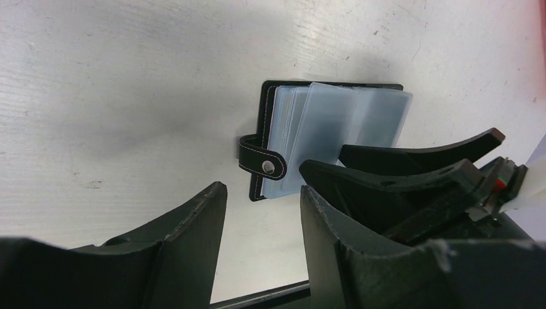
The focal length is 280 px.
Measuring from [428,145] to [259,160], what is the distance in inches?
10.73

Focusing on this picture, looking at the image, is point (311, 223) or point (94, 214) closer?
point (311, 223)

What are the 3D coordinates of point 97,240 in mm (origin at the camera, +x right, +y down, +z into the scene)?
(-120, 57, 190)

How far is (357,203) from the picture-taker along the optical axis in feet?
0.628

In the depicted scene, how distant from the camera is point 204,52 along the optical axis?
172 mm

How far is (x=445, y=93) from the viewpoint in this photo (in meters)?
0.328

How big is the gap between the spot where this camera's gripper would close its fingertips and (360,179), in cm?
7.3

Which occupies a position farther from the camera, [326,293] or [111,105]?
[111,105]

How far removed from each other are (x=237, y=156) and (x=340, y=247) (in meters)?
0.159

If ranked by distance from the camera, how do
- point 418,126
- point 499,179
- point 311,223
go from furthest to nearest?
1. point 418,126
2. point 499,179
3. point 311,223

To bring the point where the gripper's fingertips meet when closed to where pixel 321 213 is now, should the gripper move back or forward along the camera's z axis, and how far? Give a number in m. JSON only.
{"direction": "back", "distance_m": 0.050}

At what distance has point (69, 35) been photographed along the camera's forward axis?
13.6cm

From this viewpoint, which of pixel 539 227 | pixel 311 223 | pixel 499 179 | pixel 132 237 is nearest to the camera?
pixel 132 237

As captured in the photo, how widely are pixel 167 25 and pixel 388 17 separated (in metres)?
0.181

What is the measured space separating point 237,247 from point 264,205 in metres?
0.049

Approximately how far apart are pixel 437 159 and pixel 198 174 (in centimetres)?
17.8

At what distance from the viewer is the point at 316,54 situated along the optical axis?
8.40 inches

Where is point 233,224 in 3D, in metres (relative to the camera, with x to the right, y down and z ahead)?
(-0.034, 0.060, 0.249)

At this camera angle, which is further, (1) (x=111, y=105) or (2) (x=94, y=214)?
(2) (x=94, y=214)

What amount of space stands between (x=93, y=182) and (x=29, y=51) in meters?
0.078

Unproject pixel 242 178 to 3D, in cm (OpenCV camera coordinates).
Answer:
(-2.4, 1.7, 23.0)

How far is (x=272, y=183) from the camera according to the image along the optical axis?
0.236 meters

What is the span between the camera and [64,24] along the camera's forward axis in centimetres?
13.3

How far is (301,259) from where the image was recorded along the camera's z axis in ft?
1.078

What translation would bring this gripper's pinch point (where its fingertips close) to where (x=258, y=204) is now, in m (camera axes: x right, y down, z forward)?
(-0.007, 0.025, 0.104)

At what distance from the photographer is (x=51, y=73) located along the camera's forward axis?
0.139m

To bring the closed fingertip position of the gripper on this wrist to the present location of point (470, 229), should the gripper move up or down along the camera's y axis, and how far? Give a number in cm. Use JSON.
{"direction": "down", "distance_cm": 2.0}
